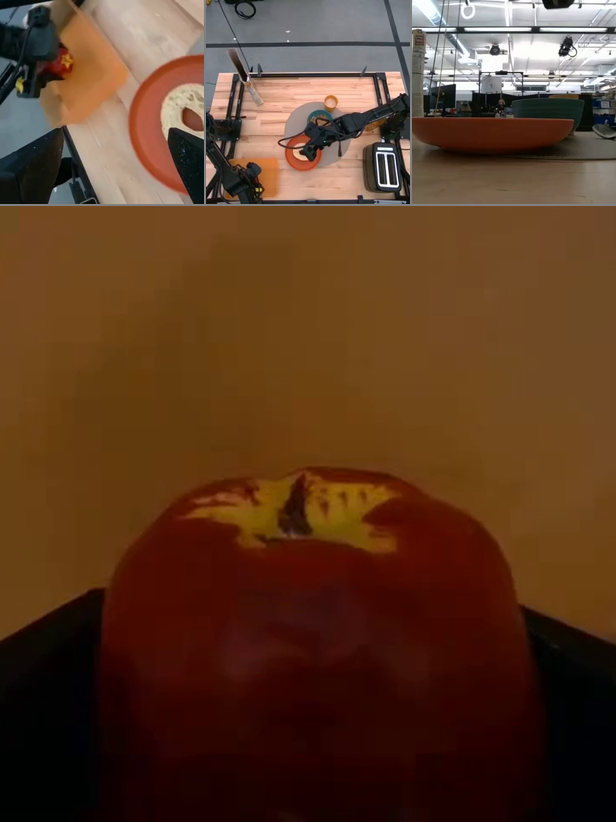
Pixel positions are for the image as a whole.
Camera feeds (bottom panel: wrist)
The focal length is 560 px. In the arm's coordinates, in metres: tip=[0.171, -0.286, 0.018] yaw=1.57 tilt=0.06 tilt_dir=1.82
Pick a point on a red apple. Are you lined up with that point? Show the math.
Red apple: at (315, 653)
Spot straight below the gripper: (292, 615)
Error right in the image: about -0.004 m
Error up in the image: about 0.017 m (measured in the arm's xy plane; from this camera angle, the point appears below the landing spot)
Image right, in the arm's axes = (cos(yaw), sin(yaw)) = (cos(1.57), sin(1.57)) = (0.001, 1.000)
Image up, in the arm's axes = (-sin(yaw), cos(yaw)) = (-1.000, 0.001)
Move = error right * image right + error up * image up = -0.004 * (0.001, 1.000) + 0.017 * (-1.000, 0.001) = (-0.017, -0.004) m
Target = tip + move = (0.171, -0.286) + (-0.017, -0.004) = (0.154, -0.290) m
Distance to move = sqrt((-0.017)^2 + (-0.004)^2) = 0.017 m
Lined up (within 0.02 m)? 0.017 < 0.02, so yes
